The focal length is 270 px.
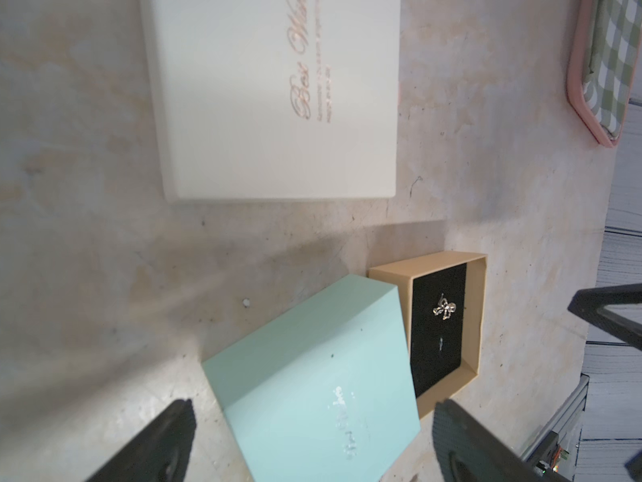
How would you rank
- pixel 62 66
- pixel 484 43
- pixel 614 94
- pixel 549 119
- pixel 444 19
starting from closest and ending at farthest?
pixel 62 66 < pixel 444 19 < pixel 484 43 < pixel 549 119 < pixel 614 94

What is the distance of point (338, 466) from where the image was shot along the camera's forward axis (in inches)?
4.56

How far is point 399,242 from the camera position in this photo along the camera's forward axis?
0.608 feet

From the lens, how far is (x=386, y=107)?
0.12 meters

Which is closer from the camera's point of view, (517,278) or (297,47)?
(297,47)

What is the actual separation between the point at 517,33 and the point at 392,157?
228 millimetres

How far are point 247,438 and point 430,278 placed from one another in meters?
0.13

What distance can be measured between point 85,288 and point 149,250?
23 mm

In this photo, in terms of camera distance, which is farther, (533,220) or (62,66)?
(533,220)

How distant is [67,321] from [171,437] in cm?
5.3

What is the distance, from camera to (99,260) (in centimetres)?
9.0

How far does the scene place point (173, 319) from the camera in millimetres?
105

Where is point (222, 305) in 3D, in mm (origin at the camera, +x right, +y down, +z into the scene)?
(-44, 27, 117)

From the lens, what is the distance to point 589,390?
1.969 ft

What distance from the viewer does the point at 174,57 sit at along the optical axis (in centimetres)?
7.1

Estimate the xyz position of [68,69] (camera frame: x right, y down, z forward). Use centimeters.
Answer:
(-7.9, -5.0, 8.2)

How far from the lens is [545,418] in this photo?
453 mm

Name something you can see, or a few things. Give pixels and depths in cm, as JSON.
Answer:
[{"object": "mint-green box", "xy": [311, 376], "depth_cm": 10.4}]
